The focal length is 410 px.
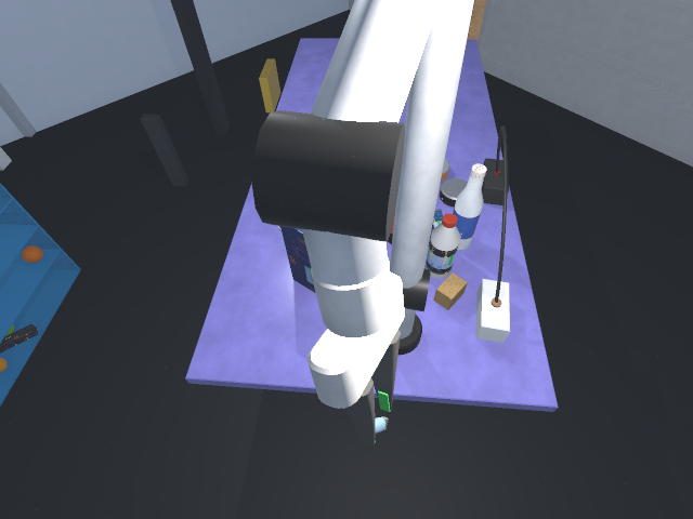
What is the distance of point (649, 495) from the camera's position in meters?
1.454

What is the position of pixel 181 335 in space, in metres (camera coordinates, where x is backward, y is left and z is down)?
(-1.905, 0.771, 0.357)

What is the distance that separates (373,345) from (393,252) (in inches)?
13.55

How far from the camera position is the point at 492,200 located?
1.085m

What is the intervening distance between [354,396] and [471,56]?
63.97 inches

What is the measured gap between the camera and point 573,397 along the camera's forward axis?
5.489 feet

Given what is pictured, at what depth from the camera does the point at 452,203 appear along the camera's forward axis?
1083 mm

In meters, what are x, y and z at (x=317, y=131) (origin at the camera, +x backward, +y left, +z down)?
(-0.240, 0.017, -0.075)

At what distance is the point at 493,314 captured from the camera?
832mm

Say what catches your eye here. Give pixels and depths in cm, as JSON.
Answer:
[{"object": "bottle", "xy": [443, 247], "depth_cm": 86.7}, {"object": "box", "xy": [449, 291], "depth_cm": 87.8}, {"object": "can", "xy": [452, 190], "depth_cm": 108.4}]

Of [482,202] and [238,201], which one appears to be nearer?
[482,202]

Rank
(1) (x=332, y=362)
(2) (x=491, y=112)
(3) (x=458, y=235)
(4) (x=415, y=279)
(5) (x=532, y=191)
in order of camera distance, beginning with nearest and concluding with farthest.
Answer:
(1) (x=332, y=362) < (4) (x=415, y=279) < (3) (x=458, y=235) < (2) (x=491, y=112) < (5) (x=532, y=191)

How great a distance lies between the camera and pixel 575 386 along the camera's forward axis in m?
1.700

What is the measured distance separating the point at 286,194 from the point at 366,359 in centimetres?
15.2

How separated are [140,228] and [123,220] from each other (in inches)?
5.43

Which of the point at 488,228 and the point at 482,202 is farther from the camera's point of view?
the point at 488,228

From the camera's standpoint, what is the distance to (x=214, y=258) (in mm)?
2178

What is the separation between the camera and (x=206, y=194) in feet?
8.167
